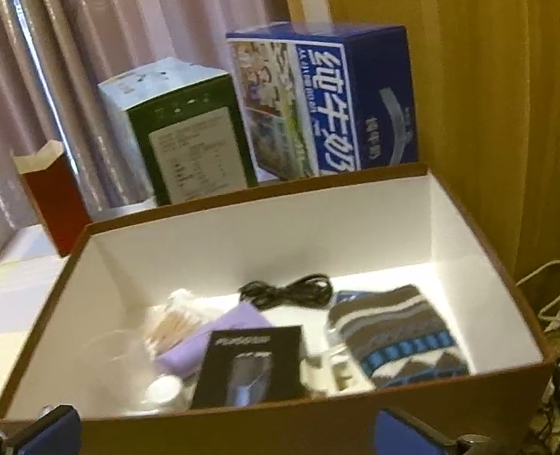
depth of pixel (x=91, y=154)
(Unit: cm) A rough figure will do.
150
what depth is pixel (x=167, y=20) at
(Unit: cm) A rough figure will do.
129
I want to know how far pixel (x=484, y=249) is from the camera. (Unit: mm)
318
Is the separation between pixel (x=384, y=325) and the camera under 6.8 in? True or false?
False.
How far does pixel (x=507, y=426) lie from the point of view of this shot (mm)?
242
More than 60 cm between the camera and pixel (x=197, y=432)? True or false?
False.
